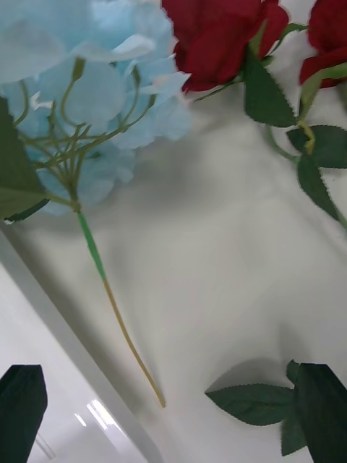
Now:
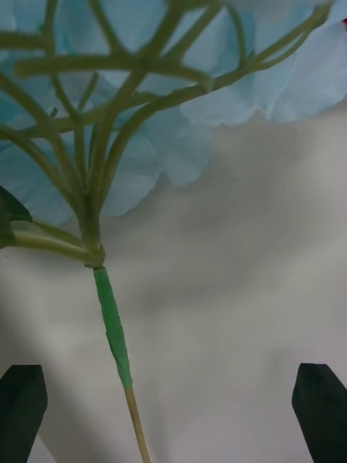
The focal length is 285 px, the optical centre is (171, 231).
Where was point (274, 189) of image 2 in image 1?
[183, 179]
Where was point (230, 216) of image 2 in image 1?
[159, 197]
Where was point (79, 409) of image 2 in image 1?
[88, 322]
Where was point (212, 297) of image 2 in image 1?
[157, 246]
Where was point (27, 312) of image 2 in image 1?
[52, 265]
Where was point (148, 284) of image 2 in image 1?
[118, 242]
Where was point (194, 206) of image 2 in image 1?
[138, 194]
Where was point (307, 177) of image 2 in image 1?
[202, 169]
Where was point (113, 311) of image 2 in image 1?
[99, 260]
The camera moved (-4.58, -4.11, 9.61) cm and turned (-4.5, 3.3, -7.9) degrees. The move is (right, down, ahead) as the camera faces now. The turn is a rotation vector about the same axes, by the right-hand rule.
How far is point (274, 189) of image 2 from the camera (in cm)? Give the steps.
In image 1: (183, 179)
Lens distortion: small
With the camera's turn undone = (183, 179) rotated by (4.5, -3.3, 7.9) degrees = (175, 157)
Shift in x = 175 - 274 = -99 px
Pixels from centre = 175 - 171 = 4 px
Depth = (focal length * move right - pixels from centre * move ahead) / shift = (285 * (-4.58) - 4 * 9.61) / (-99) = (-1305.3 - 38.44) / (-99) = -1343.74 / (-99) = 13.6 cm
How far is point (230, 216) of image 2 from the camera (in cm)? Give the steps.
In image 1: (159, 197)
Lens distortion: small
With the camera's turn undone = (159, 197) rotated by (4.5, -3.3, 7.9) degrees = (149, 171)
Shift in x = 149 - 230 = -81 px
Pixels from centre = 149 - 171 = -22 px
Depth = (focal length * move right - pixels from centre * move ahead) / shift = (285 * (-4.58) - (-22) * 9.61) / (-81) = (-1305.3 - (-211.42)) / (-81) = -1093.88 / (-81) = 13.5 cm
